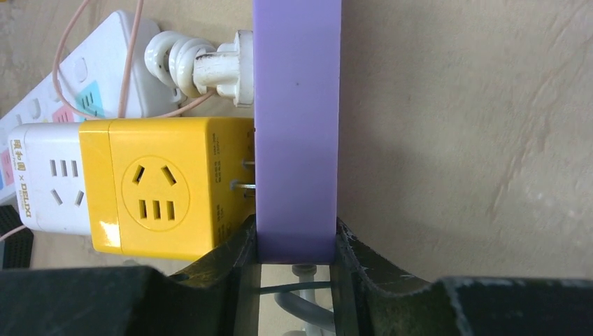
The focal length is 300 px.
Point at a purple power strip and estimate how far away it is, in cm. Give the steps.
Position in the image: (297, 26)
Endpoints: (256, 131), (338, 131)
Span in pixels = 338 − 256 = 82 px
Real span ≈ 2.9 cm
Depth = focal length × real span / span in pixels = 300 × 2.9 / 82 = 10.6 cm
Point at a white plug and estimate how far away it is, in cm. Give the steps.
Position in the image: (44, 145)
Endpoints: (43, 123), (53, 231)
Span in pixels = √((53 − 43)² + (231 − 123)²) = 108 px
Real span ≈ 5.2 cm
Depth = focal length × real span / span in pixels = 300 × 5.2 / 108 = 14.4 cm
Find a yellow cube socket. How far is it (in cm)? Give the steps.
Position in the image: (166, 167)
Endpoints: (86, 191), (235, 187)
Span in pixels = √((235 − 86)² + (191 − 187)²) = 149 px
Real span ≈ 6.0 cm
Depth = focal length × real span / span in pixels = 300 × 6.0 / 149 = 12.1 cm
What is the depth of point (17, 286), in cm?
3.2
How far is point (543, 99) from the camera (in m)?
0.115
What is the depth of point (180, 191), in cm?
11.3
